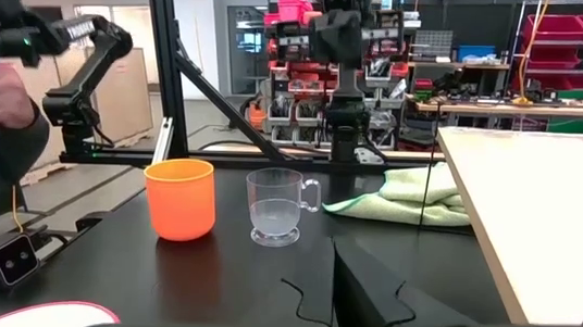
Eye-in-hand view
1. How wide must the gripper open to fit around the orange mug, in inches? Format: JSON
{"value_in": 3.2}
